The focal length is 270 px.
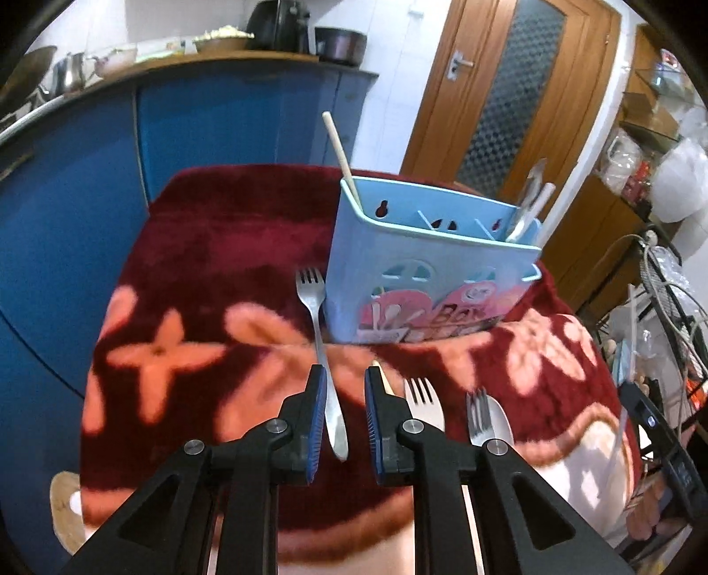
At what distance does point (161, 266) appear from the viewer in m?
0.218

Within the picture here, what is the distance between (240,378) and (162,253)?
164 mm

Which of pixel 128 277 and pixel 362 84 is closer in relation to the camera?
pixel 128 277

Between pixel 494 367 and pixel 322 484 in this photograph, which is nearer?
pixel 322 484

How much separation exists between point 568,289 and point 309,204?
113.6 cm

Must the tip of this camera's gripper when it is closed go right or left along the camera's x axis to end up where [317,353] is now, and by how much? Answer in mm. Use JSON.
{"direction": "left", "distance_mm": 22}

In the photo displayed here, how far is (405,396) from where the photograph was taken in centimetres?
18.5

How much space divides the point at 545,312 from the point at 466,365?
20.3 centimetres

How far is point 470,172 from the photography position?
1248mm

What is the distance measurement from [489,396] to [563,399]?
0.120 meters

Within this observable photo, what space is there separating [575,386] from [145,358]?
41.0cm

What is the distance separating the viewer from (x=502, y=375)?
0.701ft

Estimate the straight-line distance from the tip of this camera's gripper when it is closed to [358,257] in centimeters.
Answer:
6.5

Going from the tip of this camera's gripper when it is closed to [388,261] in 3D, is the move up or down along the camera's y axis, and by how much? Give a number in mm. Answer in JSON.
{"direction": "up", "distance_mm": 58}

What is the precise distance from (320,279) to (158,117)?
0.468m

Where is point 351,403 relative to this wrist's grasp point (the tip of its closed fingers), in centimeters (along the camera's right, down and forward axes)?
(0.3, 3.2, 4.4)

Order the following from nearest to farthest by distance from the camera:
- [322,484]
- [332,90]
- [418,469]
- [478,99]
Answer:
[418,469] → [322,484] → [332,90] → [478,99]

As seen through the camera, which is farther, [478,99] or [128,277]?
[478,99]

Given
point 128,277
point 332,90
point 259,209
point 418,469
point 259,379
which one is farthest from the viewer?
point 332,90

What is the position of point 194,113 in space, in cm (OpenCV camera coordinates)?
(-32.1, -39.5, 39.9)

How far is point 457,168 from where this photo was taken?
1.263m

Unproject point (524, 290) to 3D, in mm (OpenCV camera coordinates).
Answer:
(166, -12, 219)

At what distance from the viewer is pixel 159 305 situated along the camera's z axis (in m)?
0.198

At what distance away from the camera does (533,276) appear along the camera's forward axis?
0.675ft

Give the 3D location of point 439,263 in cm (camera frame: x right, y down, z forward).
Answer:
(5.5, -2.4, 15.8)

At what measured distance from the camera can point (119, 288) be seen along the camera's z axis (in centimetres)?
19.0

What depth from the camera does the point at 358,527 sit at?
12.2 centimetres
